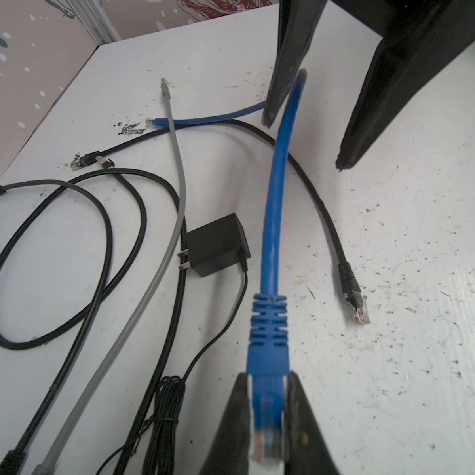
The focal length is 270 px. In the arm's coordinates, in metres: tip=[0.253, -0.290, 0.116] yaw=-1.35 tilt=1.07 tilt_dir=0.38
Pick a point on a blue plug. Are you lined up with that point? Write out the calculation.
Blue plug: at (267, 341)
Where the gripper would land if it went straight down: (263, 386)
Gap right in the image ≈ 0.007 m
Gap up in the image ≈ 0.009 m
Image right, in the arm's axes = (cos(yaw), sin(yaw)) = (cos(-1.35), sin(-1.35)) = (0.219, -0.976)
Image up, in the arm's axes = (-sin(yaw), cos(yaw)) = (0.976, 0.219)
Move = gap right × image right + gap up × image up = 0.007 × (0.219, -0.976) + 0.009 × (0.976, 0.219) = (0.010, -0.005) m
Goal = tip + move = (0.253, -0.290) + (0.010, -0.005) = (0.263, -0.295) m
Distance to move = √(0.010² + (-0.005)²) = 0.011 m
Lined up (within 0.02 m)? 0.011 < 0.02, so yes
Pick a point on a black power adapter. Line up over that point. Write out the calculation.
Black power adapter: at (216, 246)
Where the gripper would land if it went straight down: (263, 386)
Gap right in the image ≈ -0.062 m
Gap up in the image ≈ 0.106 m
Image right, in the arm's axes = (cos(yaw), sin(yaw)) = (cos(-1.35), sin(-1.35)) = (0.219, -0.976)
Image up, in the arm's axes = (-sin(yaw), cos(yaw)) = (0.976, 0.219)
Move = gap right × image right + gap up × image up = -0.062 × (0.219, -0.976) + 0.106 × (0.976, 0.219) = (0.090, 0.084) m
Goal = tip + move = (0.253, -0.290) + (0.090, 0.084) = (0.343, -0.206) m
Distance to move = √(0.090² + 0.084²) = 0.123 m
Lined up before moving (within 0.02 m)? 0.123 ≥ 0.02, so no
